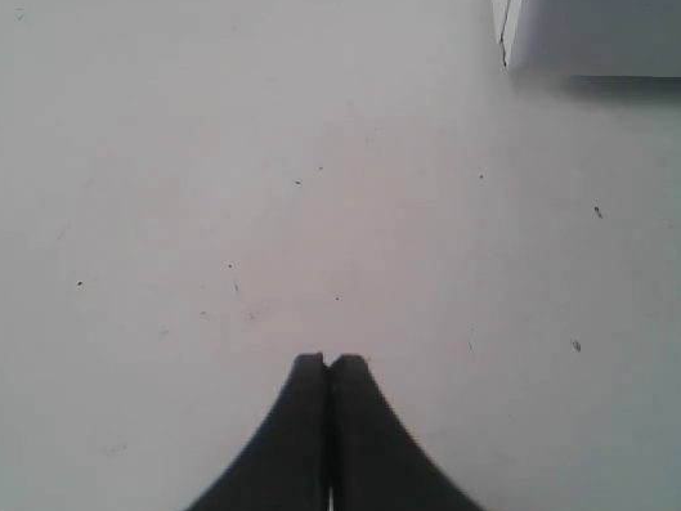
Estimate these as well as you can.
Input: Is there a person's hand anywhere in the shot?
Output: No, there is no hand in view.
Input: Compute the depth of point x=120, y=465 in camera coordinates.
Output: Approximately 225 millimeters.
Input: Let me know the depth of the point at pixel x=606, y=17.
Output: 308 millimeters, roughly.
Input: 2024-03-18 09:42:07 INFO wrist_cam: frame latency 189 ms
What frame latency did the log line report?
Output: 189 ms
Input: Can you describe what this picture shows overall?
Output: A pale, mostly bare surface with scattered dark specks and scuff marks fills the view. The dark gripper fingers come in from the bottom edge, and part of a light grey, boxy object shows in the top right corner.
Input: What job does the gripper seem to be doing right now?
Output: No clear task can be made out, as the gripper is just pointing over a mostly empty surface with its fingers together.
Input: How far into the scene is point x=511, y=218, counting from the camera?
Output: Estimated at 303 millimeters.
Input: which is nearer, point x=402, y=143 or point x=7, y=37
Output: It's point x=402, y=143.
